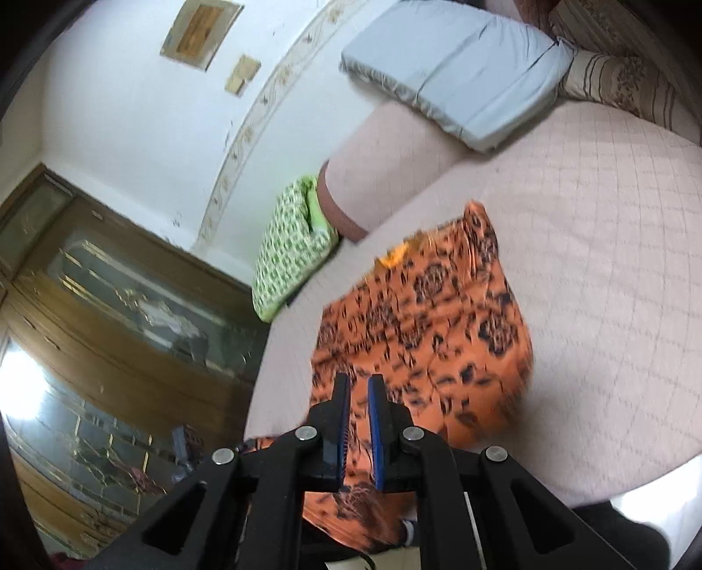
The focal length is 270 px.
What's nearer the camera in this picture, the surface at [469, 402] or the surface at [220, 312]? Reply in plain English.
The surface at [469, 402].
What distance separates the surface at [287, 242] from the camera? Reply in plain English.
875 millimeters from the camera.
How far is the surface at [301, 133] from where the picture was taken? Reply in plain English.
It's 848 millimeters away.
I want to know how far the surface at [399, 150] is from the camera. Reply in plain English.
607 millimeters or so.
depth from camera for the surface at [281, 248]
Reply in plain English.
Maybe 903 millimeters.
